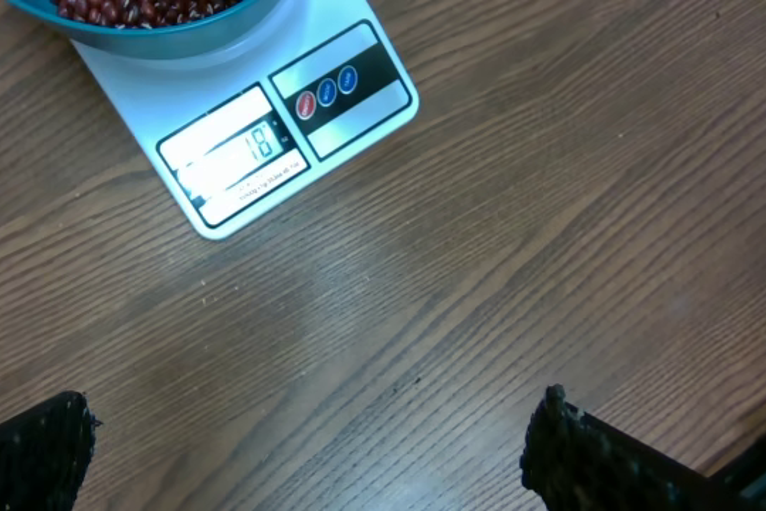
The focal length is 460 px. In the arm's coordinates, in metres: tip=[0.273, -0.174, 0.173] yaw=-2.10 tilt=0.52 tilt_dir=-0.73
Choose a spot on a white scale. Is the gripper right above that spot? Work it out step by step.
White scale: at (248, 115)
Spot straight below the gripper: (281, 327)
Gap right in the image ≈ -0.020 m
Gap up in the image ≈ 0.120 m
Image right, in the arm's axes = (cos(yaw), sin(yaw)) = (cos(-2.10), sin(-2.10)) = (-0.505, -0.863)
Image up, in the arm's axes = (-sin(yaw), cos(yaw)) = (0.863, -0.505)
Move = gap right · image right + gap up · image up = -0.020 · (-0.505, -0.863) + 0.120 · (0.863, -0.505) = (0.114, -0.043) m
Goal = tip + move = (0.273, -0.174) + (0.114, -0.043) = (0.387, -0.217) m
Distance to move = √(0.114² + (-0.043)²) = 0.122 m
Lined up (within 0.02 m)? 0.122 ≥ 0.02, so no
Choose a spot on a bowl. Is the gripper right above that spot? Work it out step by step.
Bowl: at (189, 40)
Spot straight below the gripper: (281, 327)
Gap right in the image ≈ -0.046 m
Gap up in the image ≈ 0.135 m
Image right, in the arm's axes = (cos(yaw), sin(yaw)) = (cos(-2.10), sin(-2.10)) = (-0.505, -0.863)
Image up, in the arm's axes = (-sin(yaw), cos(yaw)) = (0.863, -0.505)
Move = gap right · image right + gap up · image up = -0.046 · (-0.505, -0.863) + 0.135 · (0.863, -0.505) = (0.140, -0.028) m
Goal = tip + move = (0.273, -0.174) + (0.140, -0.028) = (0.413, -0.202) m
Distance to move = √(0.140² + (-0.028)²) = 0.143 m
Lined up (within 0.02 m)? 0.143 ≥ 0.02, so no
